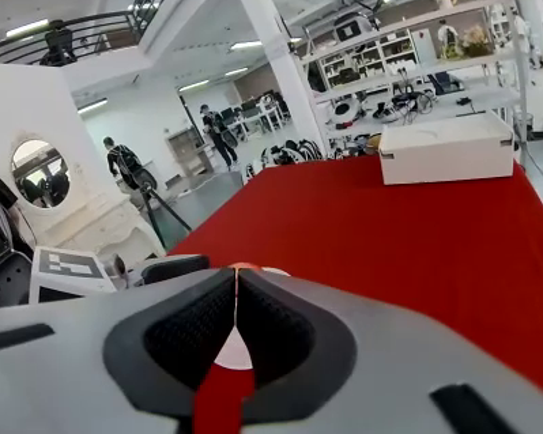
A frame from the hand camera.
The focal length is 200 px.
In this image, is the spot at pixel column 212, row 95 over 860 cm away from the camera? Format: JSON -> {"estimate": false}
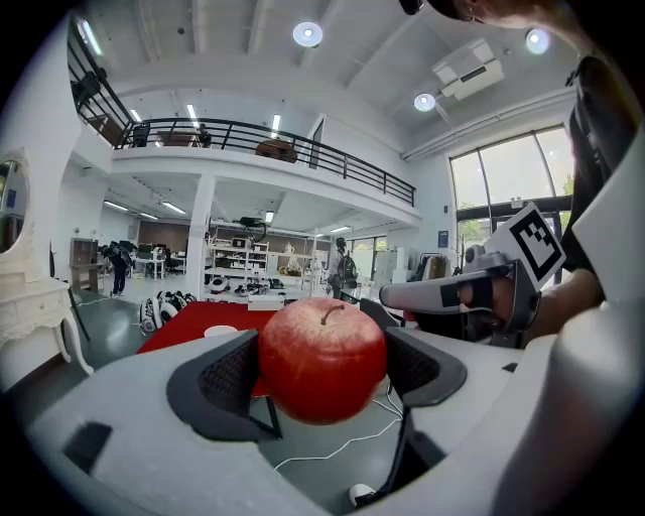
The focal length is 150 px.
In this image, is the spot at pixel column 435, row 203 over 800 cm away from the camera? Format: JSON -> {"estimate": false}
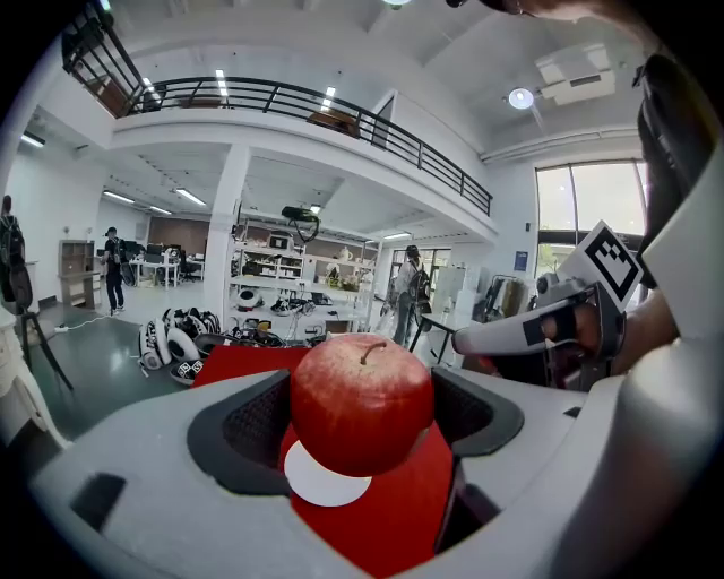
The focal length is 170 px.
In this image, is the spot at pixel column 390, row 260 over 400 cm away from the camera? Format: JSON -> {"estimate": true}
